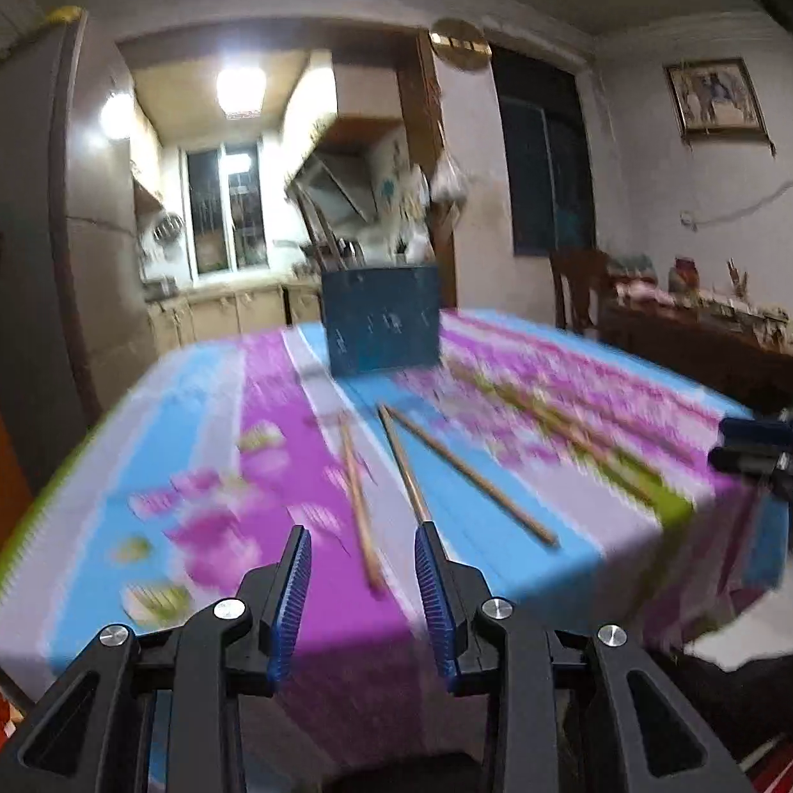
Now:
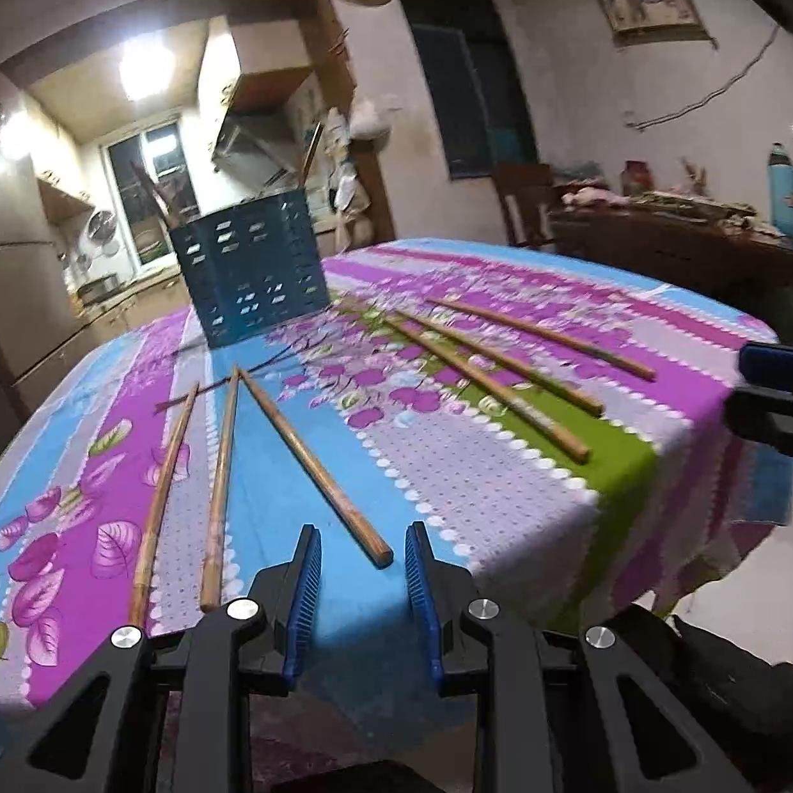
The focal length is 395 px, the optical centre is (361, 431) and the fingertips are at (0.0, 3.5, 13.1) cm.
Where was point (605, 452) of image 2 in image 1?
[662, 504]
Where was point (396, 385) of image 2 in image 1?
[526, 443]
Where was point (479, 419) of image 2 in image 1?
[589, 475]
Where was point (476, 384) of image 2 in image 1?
[581, 452]
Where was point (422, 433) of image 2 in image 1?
[555, 479]
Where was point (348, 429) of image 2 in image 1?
[503, 470]
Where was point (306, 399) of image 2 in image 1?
[460, 442]
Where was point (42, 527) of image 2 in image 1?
[205, 504]
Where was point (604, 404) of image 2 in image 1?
[664, 477]
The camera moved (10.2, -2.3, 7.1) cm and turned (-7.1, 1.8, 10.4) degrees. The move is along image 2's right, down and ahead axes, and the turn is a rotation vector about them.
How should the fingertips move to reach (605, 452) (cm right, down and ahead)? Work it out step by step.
In image 1: (662, 504)
Lens distortion: too large to triangulate
Estimated depth ≈ 14.8 cm
Right of the camera ≈ 10.6 cm
Down from the camera ≈ 0.9 cm
From the fingertips = (right, down, depth) - fingertips = (10.6, 0.9, 14.8) - (0.0, 3.5, 13.1) = (10.6, -2.6, 1.7) cm
Between the fingers? no
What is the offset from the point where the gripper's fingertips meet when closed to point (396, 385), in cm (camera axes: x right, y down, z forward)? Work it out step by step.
In image 1: (526, 443)
Lens distortion: too large to triangulate
Estimated depth ≈ 23.7 cm
Right of the camera = (x - centre x) * depth / focal length = (396 - 361) * 23.7 / 395 = 2.1 cm
Down from the camera = (y - centre y) * depth / focal length = (385 - 431) * 23.7 / 395 = -2.8 cm
From the fingertips = (right, down, depth) - fingertips = (2.1, -2.8, 23.7) - (0.0, 3.5, 13.1) = (2.1, -6.3, 10.6) cm
Between the fingers? no
